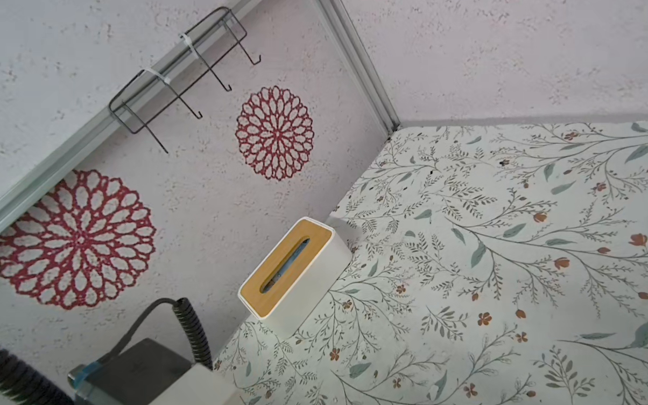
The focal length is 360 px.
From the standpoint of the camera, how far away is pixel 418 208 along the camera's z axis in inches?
23.44

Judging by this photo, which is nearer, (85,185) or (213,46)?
(85,185)

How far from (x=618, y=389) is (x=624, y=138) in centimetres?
31.6

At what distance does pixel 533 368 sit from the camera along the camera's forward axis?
1.094ft

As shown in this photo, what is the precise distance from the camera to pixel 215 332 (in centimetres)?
72.4

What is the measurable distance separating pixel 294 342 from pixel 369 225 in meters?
0.23

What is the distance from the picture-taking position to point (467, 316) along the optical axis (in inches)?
16.25

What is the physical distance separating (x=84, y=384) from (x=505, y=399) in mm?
354

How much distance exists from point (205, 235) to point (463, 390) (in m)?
0.51

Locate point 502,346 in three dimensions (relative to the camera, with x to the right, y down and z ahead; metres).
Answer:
(0.193, 0.145, 0.365)

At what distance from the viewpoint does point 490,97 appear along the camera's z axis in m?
0.65

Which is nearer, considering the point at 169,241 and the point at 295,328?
the point at 295,328

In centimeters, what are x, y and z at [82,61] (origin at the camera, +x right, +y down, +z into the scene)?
(-34.7, -18.8, 56.5)

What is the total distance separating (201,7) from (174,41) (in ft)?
0.24

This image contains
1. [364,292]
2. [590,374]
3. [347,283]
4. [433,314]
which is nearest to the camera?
[590,374]

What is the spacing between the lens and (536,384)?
322 mm

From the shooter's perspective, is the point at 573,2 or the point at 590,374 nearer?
the point at 590,374

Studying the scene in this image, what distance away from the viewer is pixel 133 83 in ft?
1.90

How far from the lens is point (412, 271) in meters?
0.51

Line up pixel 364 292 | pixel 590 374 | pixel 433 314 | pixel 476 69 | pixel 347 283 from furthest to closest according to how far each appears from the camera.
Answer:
pixel 476 69 > pixel 347 283 > pixel 364 292 > pixel 433 314 > pixel 590 374

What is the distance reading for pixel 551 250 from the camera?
407mm

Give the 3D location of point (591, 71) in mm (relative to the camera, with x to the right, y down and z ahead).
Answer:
(383, -173, 504)

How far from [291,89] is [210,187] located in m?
0.24
